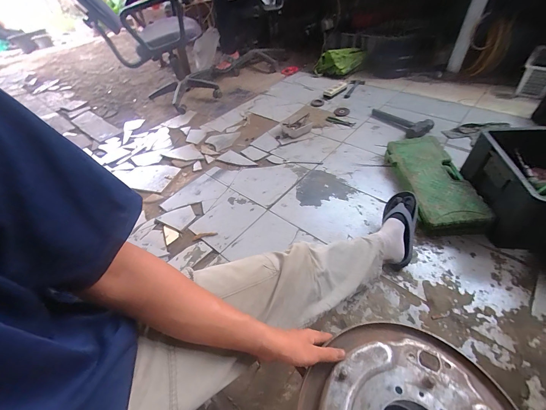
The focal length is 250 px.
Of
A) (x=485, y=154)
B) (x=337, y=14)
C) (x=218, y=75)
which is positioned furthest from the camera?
(x=218, y=75)

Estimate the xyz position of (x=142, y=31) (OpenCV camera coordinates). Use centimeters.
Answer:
(-102.1, -135.6, 198.2)

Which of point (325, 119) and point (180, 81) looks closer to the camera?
point (325, 119)

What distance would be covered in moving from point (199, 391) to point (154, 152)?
1288mm

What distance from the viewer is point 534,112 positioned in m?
1.208

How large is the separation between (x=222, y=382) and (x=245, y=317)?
9.2cm

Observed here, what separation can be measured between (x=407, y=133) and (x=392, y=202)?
58.8 centimetres

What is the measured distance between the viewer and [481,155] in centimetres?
85.1

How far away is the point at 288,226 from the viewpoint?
3.098 feet

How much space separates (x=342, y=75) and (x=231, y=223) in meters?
1.488

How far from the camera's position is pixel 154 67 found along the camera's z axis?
227.6 cm

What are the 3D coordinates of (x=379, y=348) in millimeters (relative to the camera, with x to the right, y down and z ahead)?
(171, 229, 406)

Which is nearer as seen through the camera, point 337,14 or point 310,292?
point 310,292

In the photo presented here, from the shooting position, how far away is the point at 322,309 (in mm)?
521

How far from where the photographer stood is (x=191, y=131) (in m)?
1.488

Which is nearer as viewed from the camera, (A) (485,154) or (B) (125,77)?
(A) (485,154)

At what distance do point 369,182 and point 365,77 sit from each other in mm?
1032

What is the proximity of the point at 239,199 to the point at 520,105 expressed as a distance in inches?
56.50

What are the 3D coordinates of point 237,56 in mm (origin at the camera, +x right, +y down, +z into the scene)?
(-272, -1150, 1959)

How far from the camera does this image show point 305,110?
151.9cm

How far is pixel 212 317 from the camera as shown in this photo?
1.110 ft

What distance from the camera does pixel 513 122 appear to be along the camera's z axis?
3.630ft

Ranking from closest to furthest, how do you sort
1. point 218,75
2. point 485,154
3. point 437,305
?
point 437,305 → point 485,154 → point 218,75
